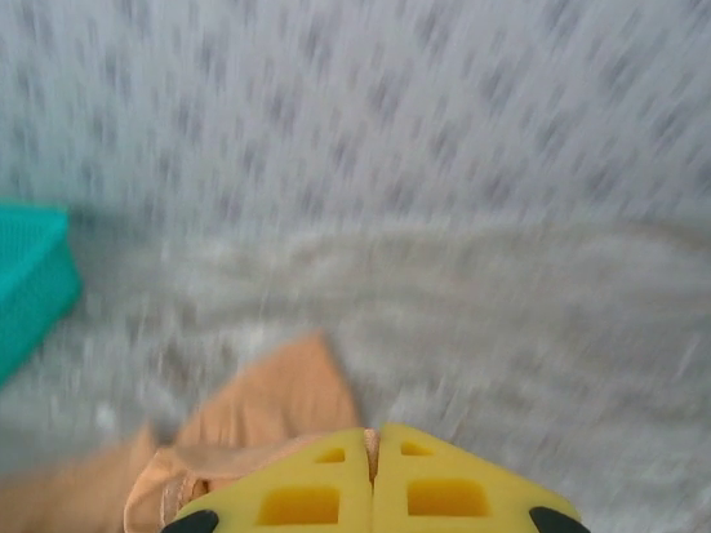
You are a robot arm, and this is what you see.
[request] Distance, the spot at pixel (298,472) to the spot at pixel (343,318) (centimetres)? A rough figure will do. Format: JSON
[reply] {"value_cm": 47}
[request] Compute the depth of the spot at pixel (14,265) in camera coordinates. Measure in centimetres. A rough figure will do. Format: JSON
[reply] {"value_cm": 70}
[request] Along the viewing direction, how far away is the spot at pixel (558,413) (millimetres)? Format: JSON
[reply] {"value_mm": 428}
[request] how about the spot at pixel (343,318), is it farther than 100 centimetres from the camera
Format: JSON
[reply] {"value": false}
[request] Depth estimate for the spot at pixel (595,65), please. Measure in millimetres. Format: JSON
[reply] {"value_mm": 473}
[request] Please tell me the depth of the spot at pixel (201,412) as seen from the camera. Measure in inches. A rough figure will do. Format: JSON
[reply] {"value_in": 19}
